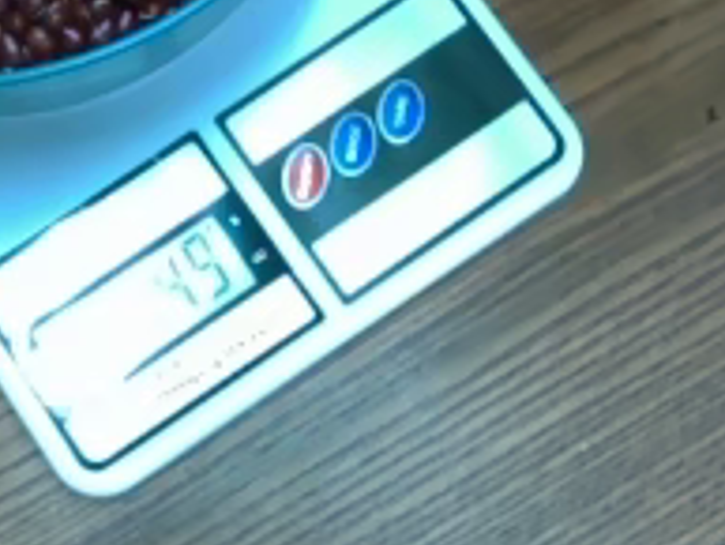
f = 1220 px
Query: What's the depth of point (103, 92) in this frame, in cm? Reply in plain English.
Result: Point (103, 92) lies at roughly 27.8 centimetres from the camera.
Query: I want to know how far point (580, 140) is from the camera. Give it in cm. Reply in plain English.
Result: Point (580, 140) has a depth from the camera of 33.3 centimetres.
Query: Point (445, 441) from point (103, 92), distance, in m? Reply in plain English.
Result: Point (103, 92) lies at a distance from point (445, 441) of about 0.119 metres.
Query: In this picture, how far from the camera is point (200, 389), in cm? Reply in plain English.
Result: In camera coordinates, point (200, 389) has a depth of 29.2 centimetres.
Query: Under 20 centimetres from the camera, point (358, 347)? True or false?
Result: False.
